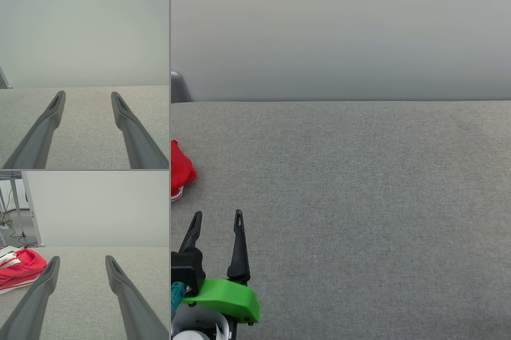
- camera to the spot at [7, 265] distance pls
Answer in centimeters. Roughly is fine. Tell me briefly.
- Approximately 23 cm.
- Any idea how far the spot at [6, 204] is from the garment located at [7, 274]? Answer in centimeters. Roughly is fine. Tell me briefly.
- Looks like 272 cm.
- Along the viewing direction, how far away is the garment located at [7, 274]? Answer in centimeters. Roughly is fine. Tell me briefly.
- Roughly 23 cm from the viewpoint.
- which one closer to camera, the spot at [125, 261] or the spot at [6, 204]? Answer in a sentence.
- The closer one is the spot at [125, 261].
- For the spot at [129, 195] and the spot at [96, 269], which is farther from the camera? Answer in a sentence.
- The spot at [129, 195] is further.
- What depth does the camera see the spot at [134, 271] at? Answer in centimeters. Roughly is fine. Tell me briefly.
- About 31 cm.
